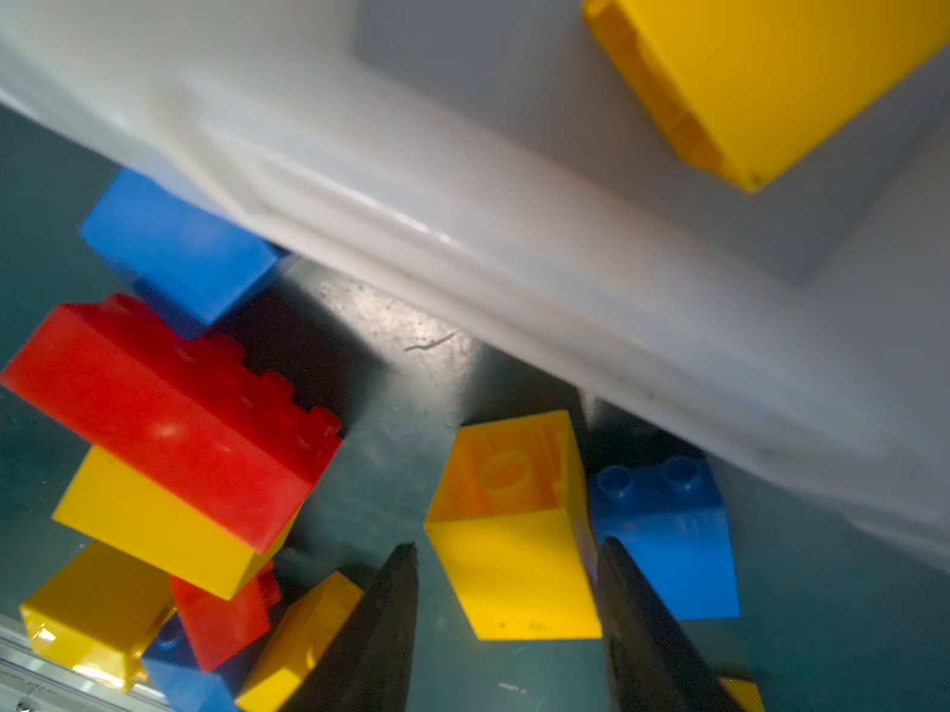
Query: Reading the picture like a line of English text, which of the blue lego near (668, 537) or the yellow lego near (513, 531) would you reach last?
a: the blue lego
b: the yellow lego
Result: a
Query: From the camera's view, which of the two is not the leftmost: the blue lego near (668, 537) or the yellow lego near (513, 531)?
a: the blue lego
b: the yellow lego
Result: a
